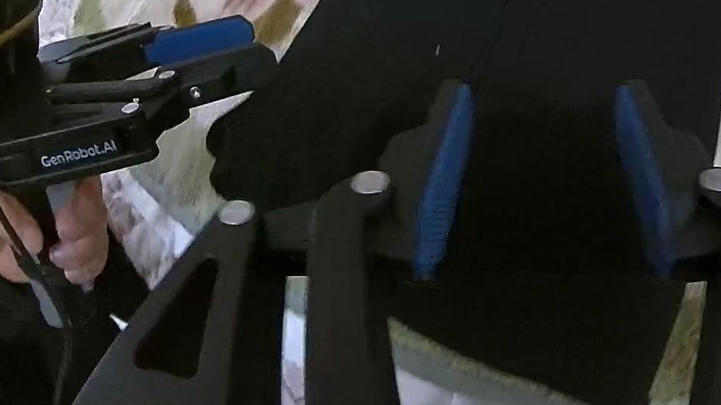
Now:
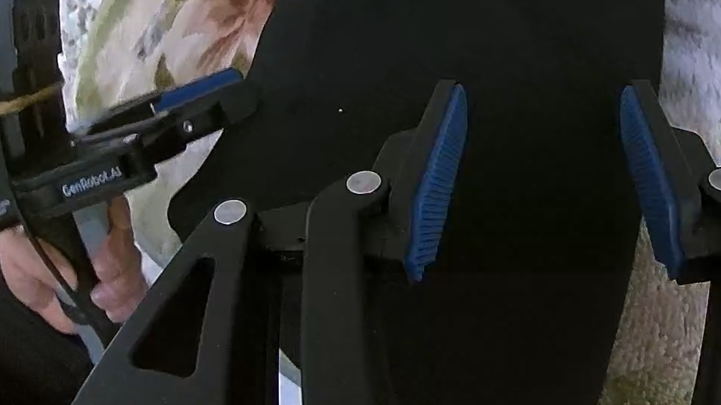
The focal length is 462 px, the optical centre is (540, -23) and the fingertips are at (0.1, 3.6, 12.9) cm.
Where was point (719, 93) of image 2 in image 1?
out of view
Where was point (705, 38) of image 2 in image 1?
out of view
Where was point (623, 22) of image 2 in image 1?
[687, 17]
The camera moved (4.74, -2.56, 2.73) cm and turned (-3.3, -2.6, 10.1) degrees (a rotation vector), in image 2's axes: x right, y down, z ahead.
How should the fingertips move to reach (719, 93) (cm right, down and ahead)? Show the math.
In image 1: out of view, so can't triangulate
Estimated depth ≈ 13.8 cm
Right of the camera ≈ 5.8 cm
Down from the camera ≈ 3.7 cm
From the fingertips = (right, down, depth) - fingertips = (5.8, 3.7, 13.8) - (0.1, 3.6, 12.9) = (5.7, 0.1, 0.9) cm
Would the fingertips close on that exact spot? no
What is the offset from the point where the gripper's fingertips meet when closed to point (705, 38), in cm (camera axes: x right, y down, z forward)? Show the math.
In image 1: out of view, so can't triangulate
Estimated depth ≈ 15.4 cm
Right of the camera ≈ 5.8 cm
Down from the camera ≈ 2.1 cm
From the fingertips = (right, down, depth) - fingertips = (5.8, 2.1, 15.4) - (0.1, 3.6, 12.9) = (5.7, -1.5, 2.5) cm
Would the fingertips close on that exact spot? no
